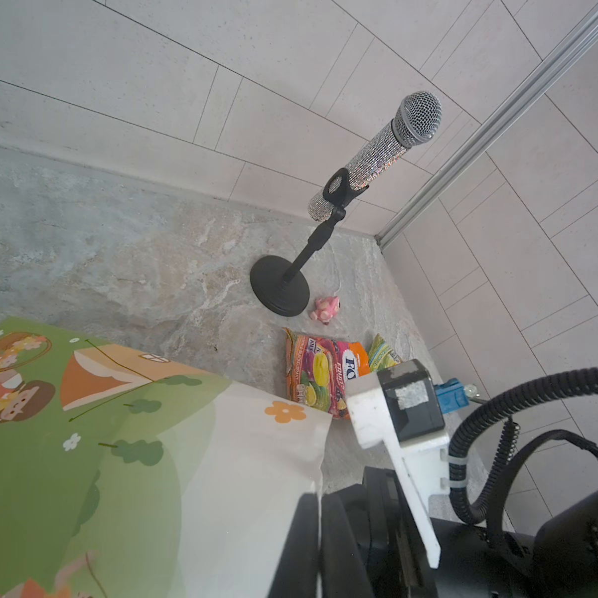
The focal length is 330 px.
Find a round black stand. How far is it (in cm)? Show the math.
Location: (285, 295)
Edges: (255, 263), (304, 309)
Size in the image = √((304 − 255)² + (309 − 263)²) = 67 px
Physical size ≈ 11.3 cm
Depth = focal length × physical size ÷ size in the image = 330 × 11.3 ÷ 67 = 55.7 cm
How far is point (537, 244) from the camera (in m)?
0.671
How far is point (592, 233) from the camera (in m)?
0.605
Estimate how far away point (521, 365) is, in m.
0.697
